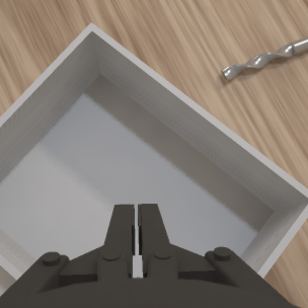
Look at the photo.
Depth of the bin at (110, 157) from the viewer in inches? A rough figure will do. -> It's 10 in away.
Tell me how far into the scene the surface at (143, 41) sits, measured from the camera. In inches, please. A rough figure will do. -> Estimated at 11 in.
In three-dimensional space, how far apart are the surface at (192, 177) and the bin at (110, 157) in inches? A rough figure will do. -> It comes to 2 in.
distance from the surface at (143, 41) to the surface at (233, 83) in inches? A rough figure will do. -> approx 3 in
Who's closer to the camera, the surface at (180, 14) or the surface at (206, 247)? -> It's the surface at (206, 247).
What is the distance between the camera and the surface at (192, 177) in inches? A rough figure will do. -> Roughly 10 in.
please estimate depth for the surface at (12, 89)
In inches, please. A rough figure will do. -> 11 in.
